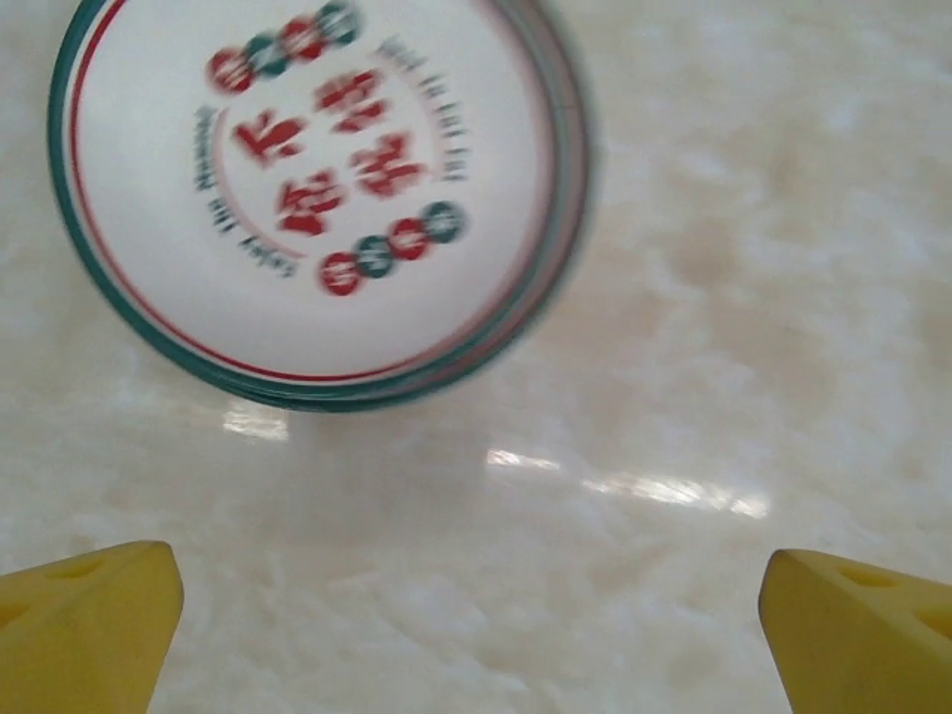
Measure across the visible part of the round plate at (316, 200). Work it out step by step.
Real span ~ 19.0 cm
Edge pixels: (60, 199), (586, 199)
Span in the image = 586 - 60 = 526 px
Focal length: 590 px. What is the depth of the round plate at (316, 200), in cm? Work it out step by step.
Depth = focal length * real span / span in the image = 590 * 19.0 / 526 = 21.3 cm
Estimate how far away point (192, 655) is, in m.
0.236
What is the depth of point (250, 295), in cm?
21.4
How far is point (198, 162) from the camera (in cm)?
21.0
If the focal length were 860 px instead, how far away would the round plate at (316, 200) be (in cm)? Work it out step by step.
Depth = focal length * real span / span in the image = 860 * 19.0 / 526 = 31.1 cm
